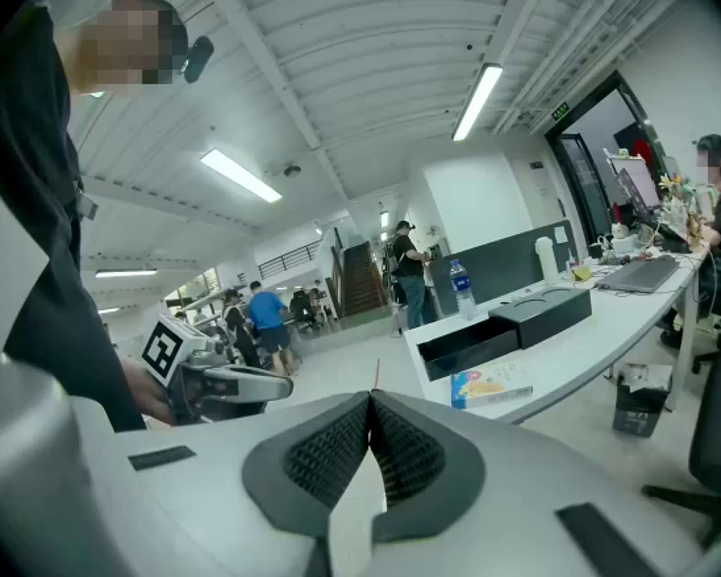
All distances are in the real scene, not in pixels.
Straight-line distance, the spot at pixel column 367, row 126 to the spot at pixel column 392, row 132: 1.4 ft.
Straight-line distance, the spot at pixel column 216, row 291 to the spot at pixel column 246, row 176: 9.7 ft.
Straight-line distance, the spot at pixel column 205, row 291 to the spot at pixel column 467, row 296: 16.0 ft.
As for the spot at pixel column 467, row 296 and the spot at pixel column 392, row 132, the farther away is the spot at pixel column 392, row 132.
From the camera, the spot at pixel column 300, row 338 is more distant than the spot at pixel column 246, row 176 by 7.1 ft.
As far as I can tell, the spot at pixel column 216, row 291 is 12.2 ft from the camera.
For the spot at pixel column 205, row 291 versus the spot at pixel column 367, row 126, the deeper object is the spot at pixel column 205, row 291.
